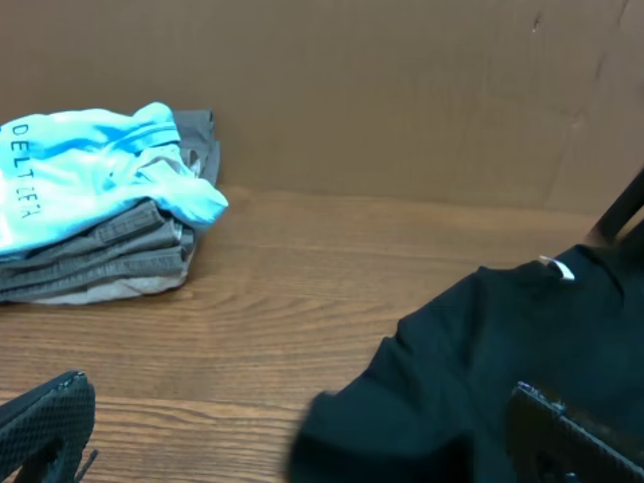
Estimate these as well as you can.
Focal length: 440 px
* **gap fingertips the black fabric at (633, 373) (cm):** 35
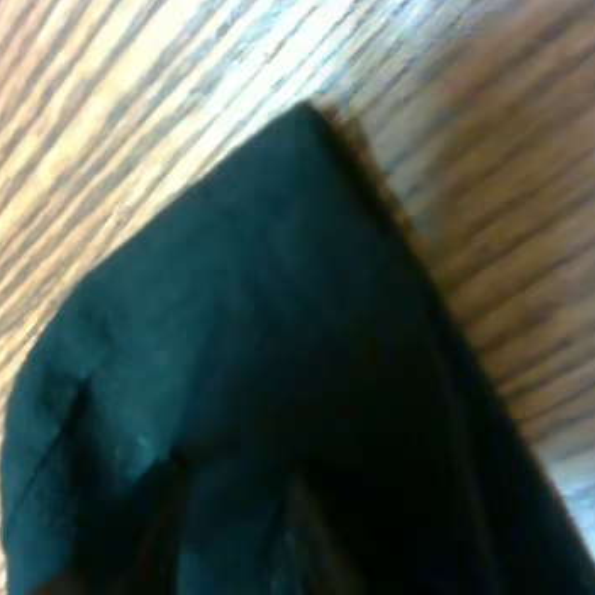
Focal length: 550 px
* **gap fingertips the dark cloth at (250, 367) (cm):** 2
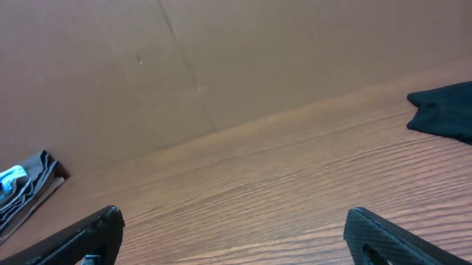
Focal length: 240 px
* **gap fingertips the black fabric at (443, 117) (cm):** 43
